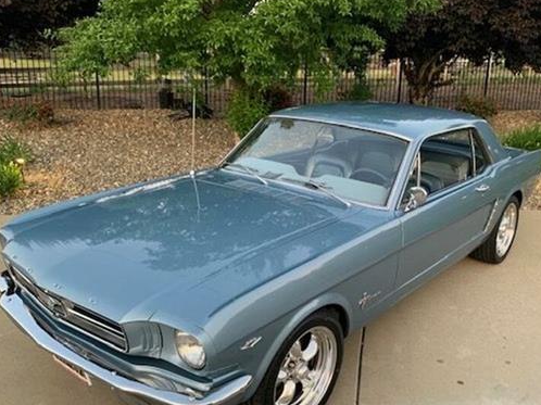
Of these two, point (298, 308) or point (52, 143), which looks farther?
point (52, 143)

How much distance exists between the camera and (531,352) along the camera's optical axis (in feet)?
11.8

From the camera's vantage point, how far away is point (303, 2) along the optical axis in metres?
6.09

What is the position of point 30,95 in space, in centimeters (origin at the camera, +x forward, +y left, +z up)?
(1455, 602, 270)

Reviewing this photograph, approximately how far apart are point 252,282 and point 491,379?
1751 mm

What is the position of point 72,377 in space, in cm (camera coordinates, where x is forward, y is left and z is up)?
(332, 115, -102)

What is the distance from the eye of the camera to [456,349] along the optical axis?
362 cm

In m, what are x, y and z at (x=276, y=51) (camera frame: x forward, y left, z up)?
(7.06, -0.08, 1.87)

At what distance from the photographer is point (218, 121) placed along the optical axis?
1145cm

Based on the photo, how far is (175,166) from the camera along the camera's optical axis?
8003 mm

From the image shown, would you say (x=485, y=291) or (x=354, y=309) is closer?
(x=354, y=309)

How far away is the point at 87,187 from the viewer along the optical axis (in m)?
7.03

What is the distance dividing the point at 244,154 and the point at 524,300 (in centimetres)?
243

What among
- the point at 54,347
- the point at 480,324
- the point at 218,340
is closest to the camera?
the point at 218,340

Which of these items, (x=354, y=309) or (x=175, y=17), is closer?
(x=354, y=309)

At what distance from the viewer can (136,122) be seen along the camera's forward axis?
35.8 ft

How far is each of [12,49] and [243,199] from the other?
10.7m

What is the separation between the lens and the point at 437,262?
12.6 ft

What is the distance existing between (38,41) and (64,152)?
4.22 meters

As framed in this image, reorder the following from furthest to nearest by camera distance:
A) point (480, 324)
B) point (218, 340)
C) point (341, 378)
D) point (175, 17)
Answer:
1. point (175, 17)
2. point (480, 324)
3. point (341, 378)
4. point (218, 340)

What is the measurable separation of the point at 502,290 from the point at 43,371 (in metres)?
3.40

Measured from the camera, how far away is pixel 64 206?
3.54 meters

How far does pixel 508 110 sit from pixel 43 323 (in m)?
13.6
